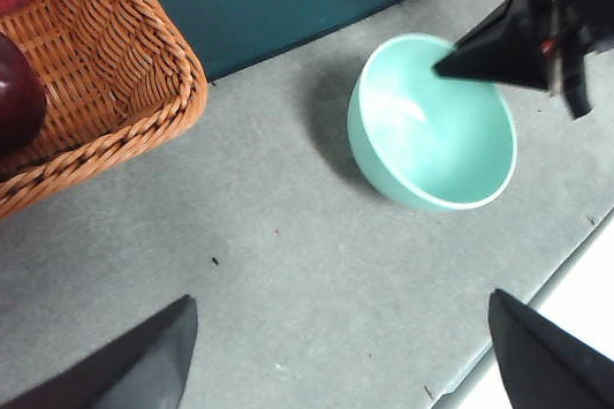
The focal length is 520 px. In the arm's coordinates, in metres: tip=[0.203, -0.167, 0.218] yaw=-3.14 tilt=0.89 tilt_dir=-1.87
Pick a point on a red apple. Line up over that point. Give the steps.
Red apple: pixel (7, 100)
Going straight down, the gripper lands at: (225, 392)
Gap right in the image ≈ -0.123 m
Gap up in the image ≈ 0.114 m
Image right, in the arm's axes = (cos(yaw), sin(yaw)) = (cos(-3.14), sin(-3.14)) = (-1.000, -0.002)
Image up, in the arm's axes = (-sin(yaw), cos(yaw)) = (0.002, -1.000)
Move = gap right × image right + gap up × image up = -0.123 × (-1.000, -0.002) + 0.114 × (0.002, -1.000) = (0.123, -0.114) m
Goal = tip + move = (0.203, -0.167) + (0.123, -0.114) = (0.326, -0.281) m
Distance to move = √(0.123² + (-0.114)²) = 0.168 m
Lined up before the move (within 0.02 m)? 0.168 ≥ 0.02, so no
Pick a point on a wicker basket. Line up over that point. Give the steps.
Wicker basket: pixel (122, 77)
Going straight down, the gripper lands at: (225, 392)
Gap right in the image ≈ -0.083 m
Gap up in the image ≈ 0.166 m
Image right, in the arm's axes = (cos(yaw), sin(yaw)) = (cos(-3.14), sin(-3.14)) = (-1.000, -0.002)
Image up, in the arm's axes = (-sin(yaw), cos(yaw)) = (0.002, -1.000)
Move = gap right × image right + gap up × image up = -0.083 × (-1.000, -0.002) + 0.166 × (0.002, -1.000) = (0.083, -0.166) m
Goal = tip + move = (0.203, -0.167) + (0.083, -0.166) = (0.286, -0.333) m
Distance to move = √(0.083² + (-0.166)²) = 0.186 m
Lined up before the move (within 0.02 m)? 0.186 ≥ 0.02, so no
